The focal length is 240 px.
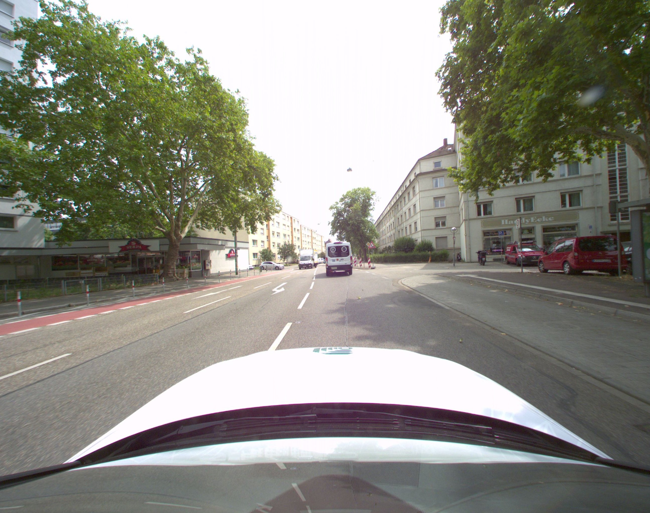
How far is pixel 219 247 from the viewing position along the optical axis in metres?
27.1

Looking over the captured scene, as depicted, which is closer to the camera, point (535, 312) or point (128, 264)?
point (535, 312)

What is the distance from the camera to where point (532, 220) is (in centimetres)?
2459

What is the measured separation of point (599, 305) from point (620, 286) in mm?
3523

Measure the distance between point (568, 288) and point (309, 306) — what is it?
8.37m

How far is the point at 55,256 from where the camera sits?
2374 cm

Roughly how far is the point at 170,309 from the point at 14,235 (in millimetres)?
26775

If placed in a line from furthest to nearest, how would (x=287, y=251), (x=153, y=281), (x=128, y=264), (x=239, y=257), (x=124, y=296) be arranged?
(x=287, y=251)
(x=239, y=257)
(x=128, y=264)
(x=153, y=281)
(x=124, y=296)

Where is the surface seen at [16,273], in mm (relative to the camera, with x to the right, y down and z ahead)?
(-27801, 1591, 21633)

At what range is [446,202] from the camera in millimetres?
36195

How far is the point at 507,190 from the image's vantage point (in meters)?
25.5

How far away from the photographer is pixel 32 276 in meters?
22.0

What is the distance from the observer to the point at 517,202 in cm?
2528

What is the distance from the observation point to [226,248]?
104 ft

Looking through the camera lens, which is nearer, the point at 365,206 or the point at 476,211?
the point at 476,211

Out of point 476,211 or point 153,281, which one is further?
point 476,211

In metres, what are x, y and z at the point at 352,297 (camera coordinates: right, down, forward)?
(0.81, 1.50, 8.68)

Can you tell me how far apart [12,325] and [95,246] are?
22257 mm

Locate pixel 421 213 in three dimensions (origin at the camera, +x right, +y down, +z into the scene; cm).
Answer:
(1431, -638, 3792)

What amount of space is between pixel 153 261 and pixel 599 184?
48.9m

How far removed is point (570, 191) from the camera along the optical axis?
2348 cm

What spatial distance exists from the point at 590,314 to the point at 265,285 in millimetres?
12606

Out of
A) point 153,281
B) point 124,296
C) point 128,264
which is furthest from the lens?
point 128,264
